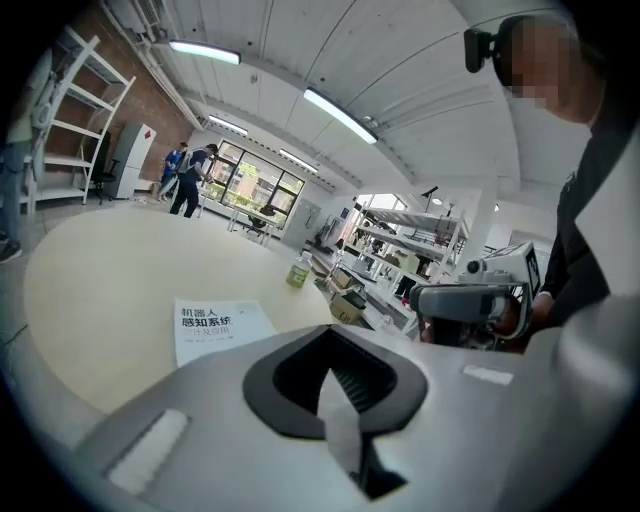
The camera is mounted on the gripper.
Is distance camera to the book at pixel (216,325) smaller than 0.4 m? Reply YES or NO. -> YES
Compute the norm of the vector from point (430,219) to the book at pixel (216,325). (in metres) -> ~2.38 m
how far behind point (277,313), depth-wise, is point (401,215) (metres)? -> ~1.95 m
